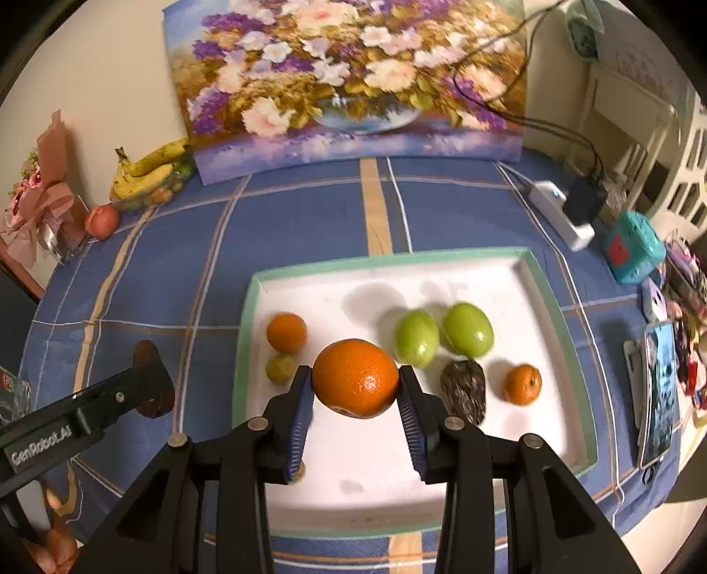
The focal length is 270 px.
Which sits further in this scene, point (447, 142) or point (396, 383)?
point (447, 142)

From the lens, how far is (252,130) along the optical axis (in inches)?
13.55

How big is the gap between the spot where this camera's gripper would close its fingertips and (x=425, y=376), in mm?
102

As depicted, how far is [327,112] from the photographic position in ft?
1.09

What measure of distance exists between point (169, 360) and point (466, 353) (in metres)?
0.28

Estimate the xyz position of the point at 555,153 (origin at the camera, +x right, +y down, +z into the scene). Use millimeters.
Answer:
(450, -332, 405)

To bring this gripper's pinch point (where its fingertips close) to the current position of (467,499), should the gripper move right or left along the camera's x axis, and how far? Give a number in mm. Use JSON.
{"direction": "right", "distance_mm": 25}

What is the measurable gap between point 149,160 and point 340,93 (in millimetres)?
372

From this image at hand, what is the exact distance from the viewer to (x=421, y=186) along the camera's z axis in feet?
1.10

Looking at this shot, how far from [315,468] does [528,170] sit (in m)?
0.53

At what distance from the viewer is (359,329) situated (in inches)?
9.34

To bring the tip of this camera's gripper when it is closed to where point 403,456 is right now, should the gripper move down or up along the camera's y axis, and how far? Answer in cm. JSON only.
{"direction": "down", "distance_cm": 7.9}

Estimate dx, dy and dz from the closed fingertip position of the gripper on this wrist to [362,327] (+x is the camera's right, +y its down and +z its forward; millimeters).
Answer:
(8, -15, 109)

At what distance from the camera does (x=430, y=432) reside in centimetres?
7.2

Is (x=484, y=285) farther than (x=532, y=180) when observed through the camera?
No

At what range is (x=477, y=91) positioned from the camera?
0.29m

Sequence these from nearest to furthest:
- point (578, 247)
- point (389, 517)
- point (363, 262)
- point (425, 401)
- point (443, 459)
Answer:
point (443, 459) < point (425, 401) < point (389, 517) < point (363, 262) < point (578, 247)

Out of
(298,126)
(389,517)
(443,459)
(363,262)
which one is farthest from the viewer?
(298,126)

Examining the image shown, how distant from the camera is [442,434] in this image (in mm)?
73

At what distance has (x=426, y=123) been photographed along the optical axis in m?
0.34

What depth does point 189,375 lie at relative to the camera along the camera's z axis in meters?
0.23

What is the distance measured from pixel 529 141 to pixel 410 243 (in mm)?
436

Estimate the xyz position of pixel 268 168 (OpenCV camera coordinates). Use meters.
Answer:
(-0.139, -0.225, 0.395)

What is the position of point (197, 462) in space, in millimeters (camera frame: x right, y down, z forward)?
(-47, 48, 61)

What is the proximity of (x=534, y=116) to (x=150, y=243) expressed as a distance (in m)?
0.74

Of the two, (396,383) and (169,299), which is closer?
(396,383)

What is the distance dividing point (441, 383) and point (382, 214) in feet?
0.67
